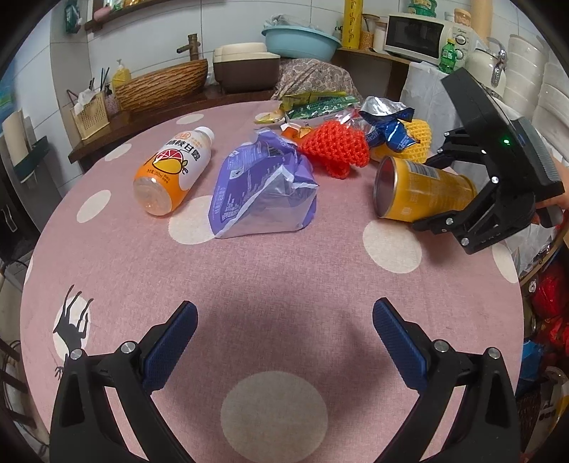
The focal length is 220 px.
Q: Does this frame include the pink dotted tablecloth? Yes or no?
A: yes
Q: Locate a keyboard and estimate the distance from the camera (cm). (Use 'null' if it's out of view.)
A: null
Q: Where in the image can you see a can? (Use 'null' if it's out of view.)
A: x=408, y=185
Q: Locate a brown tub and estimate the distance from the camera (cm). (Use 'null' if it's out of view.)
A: x=245, y=67, 53.1 cm
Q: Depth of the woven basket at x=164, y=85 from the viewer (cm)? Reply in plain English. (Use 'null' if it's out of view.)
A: From where the picture was taken, the woven basket at x=164, y=85 is about 49.4 cm away.
